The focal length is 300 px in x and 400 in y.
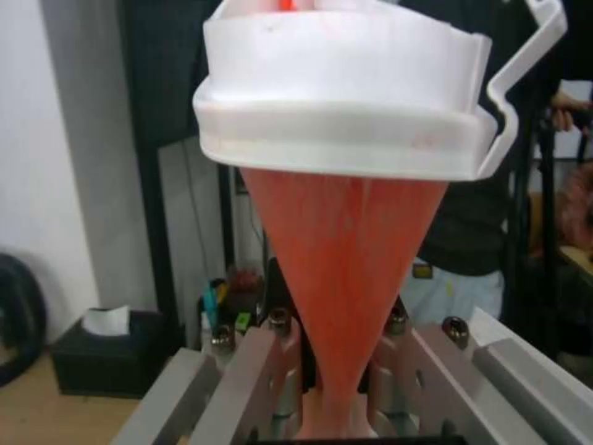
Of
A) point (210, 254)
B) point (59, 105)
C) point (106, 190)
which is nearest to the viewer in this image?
point (59, 105)

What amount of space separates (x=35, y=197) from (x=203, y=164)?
531 millimetres

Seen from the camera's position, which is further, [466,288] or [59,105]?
[466,288]

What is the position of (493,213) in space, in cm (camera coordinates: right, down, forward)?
(45.1, -1.9, 68.9)

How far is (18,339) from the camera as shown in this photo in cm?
70.5

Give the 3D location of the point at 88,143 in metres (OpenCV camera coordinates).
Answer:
(-0.487, -0.140, 0.688)

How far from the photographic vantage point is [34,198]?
70.6 cm

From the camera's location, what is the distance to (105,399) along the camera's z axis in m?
0.667

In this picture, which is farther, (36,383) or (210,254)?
(210,254)

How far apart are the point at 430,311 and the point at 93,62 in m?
0.959

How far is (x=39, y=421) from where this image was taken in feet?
2.050

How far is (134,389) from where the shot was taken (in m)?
0.666

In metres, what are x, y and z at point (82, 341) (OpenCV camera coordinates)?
(-0.483, 0.197, 0.665)

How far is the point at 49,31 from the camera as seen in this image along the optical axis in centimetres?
60.3

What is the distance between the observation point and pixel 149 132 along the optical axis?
693 millimetres

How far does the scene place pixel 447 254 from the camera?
74.6 cm

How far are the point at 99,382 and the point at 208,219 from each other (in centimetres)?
61.6

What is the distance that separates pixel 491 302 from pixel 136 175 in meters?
0.974

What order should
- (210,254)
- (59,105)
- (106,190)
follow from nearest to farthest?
1. (59,105)
2. (106,190)
3. (210,254)

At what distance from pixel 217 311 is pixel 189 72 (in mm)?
597

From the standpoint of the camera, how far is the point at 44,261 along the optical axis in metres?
0.754

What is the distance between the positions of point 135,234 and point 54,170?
0.224 metres

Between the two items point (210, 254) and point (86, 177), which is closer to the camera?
point (86, 177)
